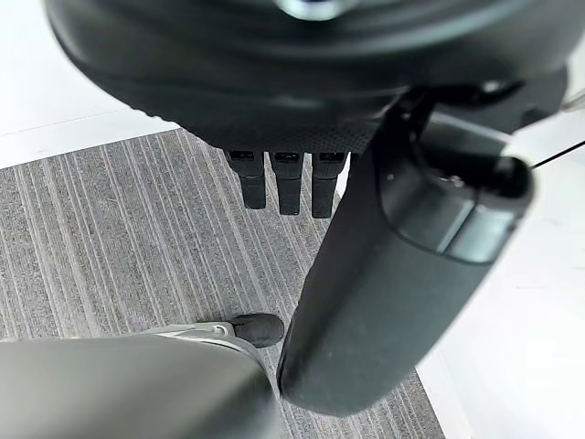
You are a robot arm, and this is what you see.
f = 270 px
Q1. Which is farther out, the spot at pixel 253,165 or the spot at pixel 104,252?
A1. the spot at pixel 104,252

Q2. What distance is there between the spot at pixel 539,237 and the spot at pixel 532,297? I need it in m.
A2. 0.081 m

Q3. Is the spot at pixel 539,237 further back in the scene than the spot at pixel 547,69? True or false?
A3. true

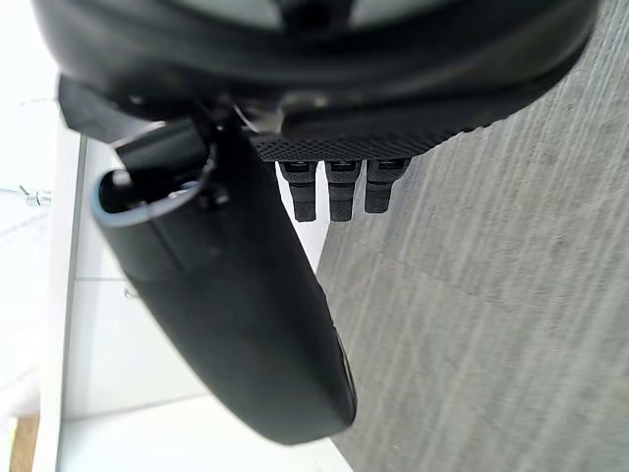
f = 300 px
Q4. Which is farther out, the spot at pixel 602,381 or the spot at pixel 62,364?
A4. the spot at pixel 62,364

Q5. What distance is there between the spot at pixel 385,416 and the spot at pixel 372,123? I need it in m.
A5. 0.887 m

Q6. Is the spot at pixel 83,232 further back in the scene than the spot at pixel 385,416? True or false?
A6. false

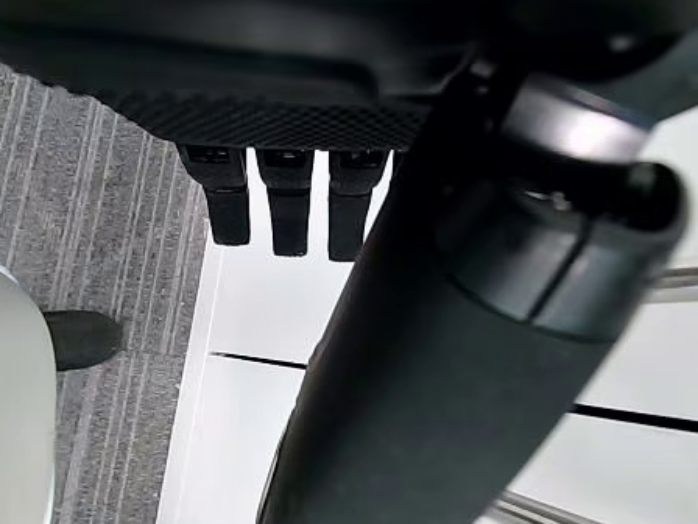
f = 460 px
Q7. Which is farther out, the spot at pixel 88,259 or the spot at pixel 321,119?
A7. the spot at pixel 88,259

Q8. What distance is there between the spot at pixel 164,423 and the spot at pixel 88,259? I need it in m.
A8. 0.223 m

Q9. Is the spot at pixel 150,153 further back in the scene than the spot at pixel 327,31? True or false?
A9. true

